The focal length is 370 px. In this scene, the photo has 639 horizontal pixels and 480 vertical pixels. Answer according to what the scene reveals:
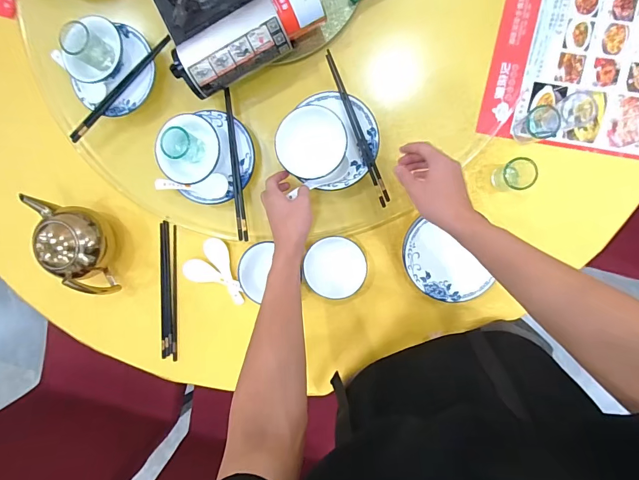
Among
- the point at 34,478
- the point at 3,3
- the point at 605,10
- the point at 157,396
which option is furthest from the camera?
the point at 157,396

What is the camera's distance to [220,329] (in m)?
0.769

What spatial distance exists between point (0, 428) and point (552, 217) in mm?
1408

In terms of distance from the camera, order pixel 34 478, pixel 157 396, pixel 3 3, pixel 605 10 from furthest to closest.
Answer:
pixel 157 396 > pixel 34 478 > pixel 3 3 > pixel 605 10

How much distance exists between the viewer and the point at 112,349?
737 millimetres

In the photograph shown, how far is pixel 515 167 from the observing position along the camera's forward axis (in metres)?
0.648

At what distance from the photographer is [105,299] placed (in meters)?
0.731

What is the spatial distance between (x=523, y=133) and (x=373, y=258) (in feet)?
1.095

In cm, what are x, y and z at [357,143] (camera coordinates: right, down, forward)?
(6.5, -16.3, 63.6)

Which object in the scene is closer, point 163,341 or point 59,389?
point 163,341

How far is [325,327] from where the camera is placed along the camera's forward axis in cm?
71.3

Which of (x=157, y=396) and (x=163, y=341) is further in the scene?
(x=157, y=396)

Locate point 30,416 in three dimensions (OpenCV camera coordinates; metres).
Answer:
(-0.841, 0.513, 1.057)

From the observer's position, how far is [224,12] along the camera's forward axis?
0.594m

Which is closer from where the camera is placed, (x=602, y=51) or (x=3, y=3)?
(x=602, y=51)

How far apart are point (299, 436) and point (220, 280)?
0.383m

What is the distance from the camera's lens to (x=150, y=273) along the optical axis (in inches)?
28.79

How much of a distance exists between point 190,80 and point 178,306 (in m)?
0.420

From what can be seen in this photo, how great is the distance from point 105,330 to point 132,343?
69mm

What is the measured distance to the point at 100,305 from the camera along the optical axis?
2.415ft

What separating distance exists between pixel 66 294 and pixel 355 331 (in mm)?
664

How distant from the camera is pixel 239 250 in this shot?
0.709 m

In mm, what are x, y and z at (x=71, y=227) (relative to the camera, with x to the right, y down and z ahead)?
(-439, -21, 650)
